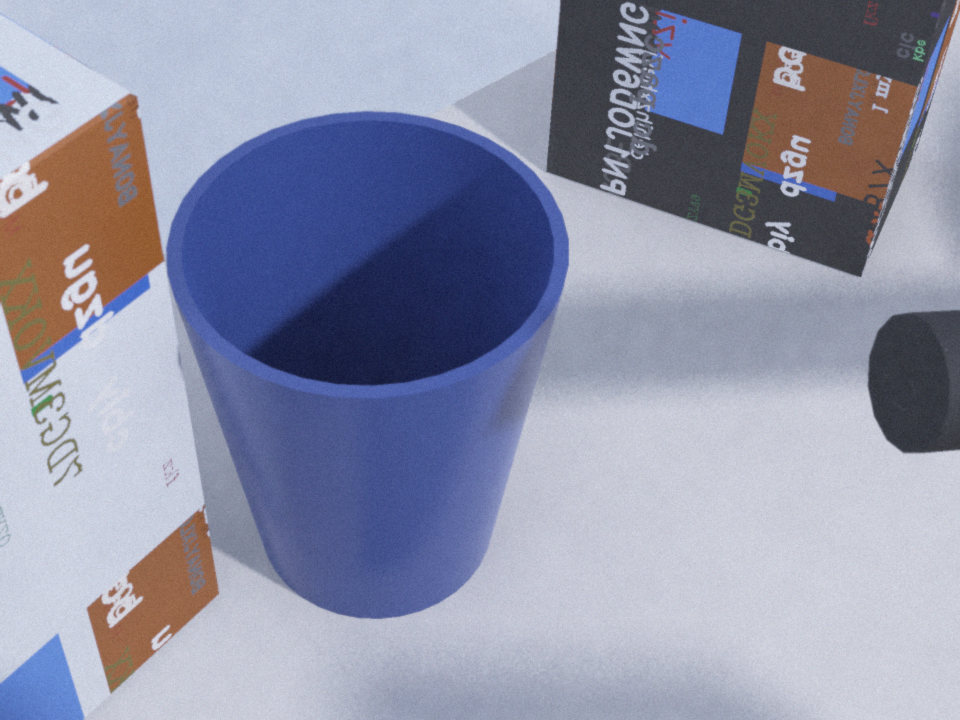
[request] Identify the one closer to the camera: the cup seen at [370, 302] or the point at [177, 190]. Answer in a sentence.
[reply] The cup seen at [370, 302] is nearer the lens.
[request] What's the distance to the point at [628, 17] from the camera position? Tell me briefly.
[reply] 42.5 cm, roughly.
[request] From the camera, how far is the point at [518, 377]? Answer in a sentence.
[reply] The camera is 31.9 cm from the point at [518, 377].
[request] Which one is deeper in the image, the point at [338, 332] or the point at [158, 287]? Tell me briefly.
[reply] Probably the point at [338, 332].
